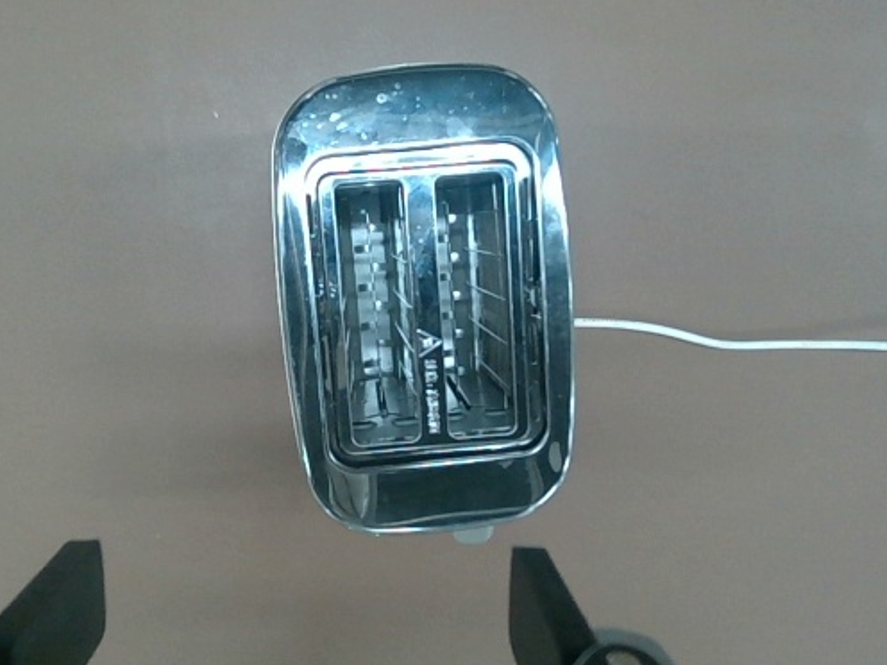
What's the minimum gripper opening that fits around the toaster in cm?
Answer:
15.3 centimetres
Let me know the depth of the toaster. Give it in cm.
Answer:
35.0 centimetres
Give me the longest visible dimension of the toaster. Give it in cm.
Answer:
24.7 centimetres
